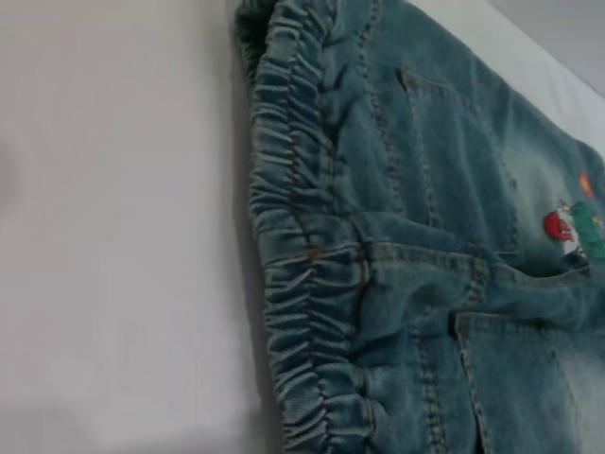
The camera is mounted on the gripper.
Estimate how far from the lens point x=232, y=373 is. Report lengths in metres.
About 0.227 m.

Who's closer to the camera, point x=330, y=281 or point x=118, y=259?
Point x=118, y=259.

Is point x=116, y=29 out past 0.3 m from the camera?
No.

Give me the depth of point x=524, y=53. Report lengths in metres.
About 0.589 m.

